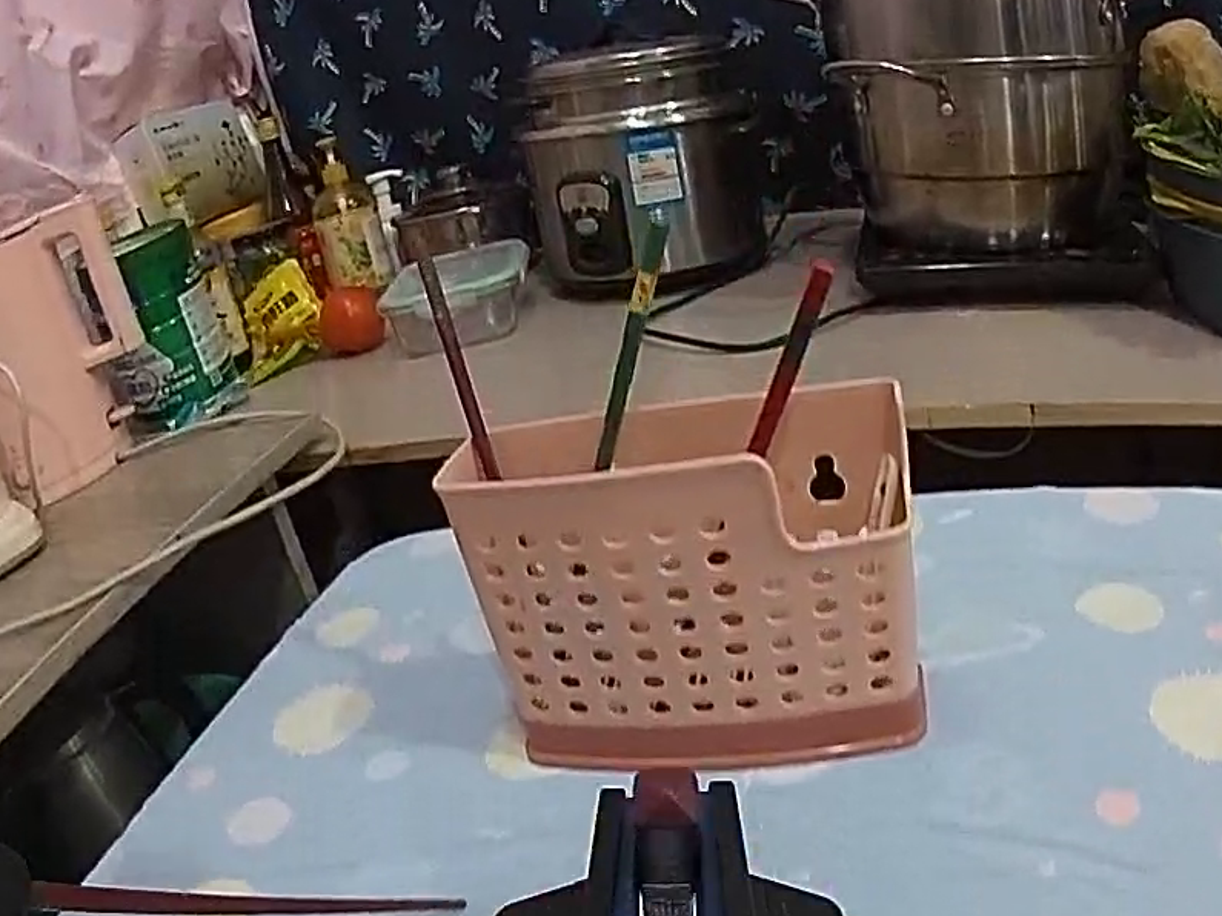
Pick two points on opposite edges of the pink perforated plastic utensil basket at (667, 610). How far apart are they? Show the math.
Actual size ≈ 18.0 cm
Opposite edges: (483, 613), (912, 560)
Apparent size = √((912 - 483)² + (613 - 560)²) = 432 px
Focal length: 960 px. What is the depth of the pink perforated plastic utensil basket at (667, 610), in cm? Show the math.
Distance = focal length · actual size / apparent size = 960 · 18.0 / 432 = 40.0 cm
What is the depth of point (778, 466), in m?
0.41
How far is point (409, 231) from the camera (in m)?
1.11
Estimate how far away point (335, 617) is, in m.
0.60
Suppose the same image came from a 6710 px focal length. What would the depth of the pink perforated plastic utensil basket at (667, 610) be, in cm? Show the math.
Distance = focal length · actual size / apparent size = 6710 · 18.0 / 432 = 279.6 cm
